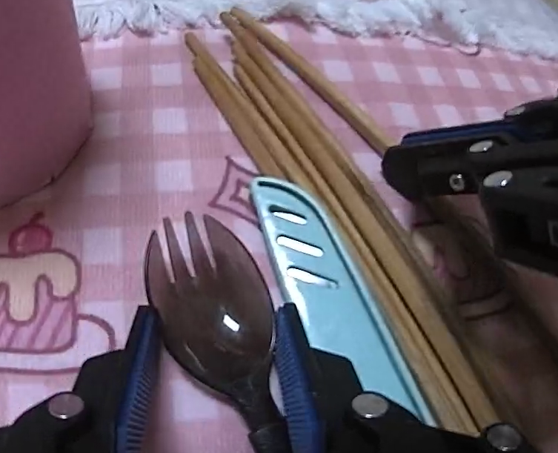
Prompt: Could you figure out which of the spot at (410, 225) and the spot at (547, 53) is farther away? Format: JSON
Response: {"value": "spot at (547, 53)"}

Prompt: In the actual world, the spot at (410, 225) is how far from the spot at (307, 355)? Answer in centimeters. Format: JSON
Response: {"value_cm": 7.5}

Prompt: Please give distance of the spot at (98, 96) from the spot at (133, 282). Answer in centimeters. Format: JSON
Response: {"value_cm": 7.7}

Prompt: What's the distance to the spot at (15, 227) from the camera position? Answer in centimeters. Format: JSON
Response: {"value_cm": 13.0}

Prompt: Need the camera-distance difference: the spot at (98, 96) minus the spot at (50, 142). Answer in centimeters. Format: JSON
Response: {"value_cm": 3.2}

Prompt: How far does the camera sit from the spot at (307, 355)? Answer in centimeters. Format: JSON
Response: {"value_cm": 10.3}

Prompt: How far from the camera would you say the spot at (133, 282) is? Answer in centimeters. Format: JSON
Response: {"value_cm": 13.1}

Prompt: How far from the spot at (547, 53) is the spot at (15, 227)? Answer in centimeters. Format: JSON
Response: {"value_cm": 29.8}

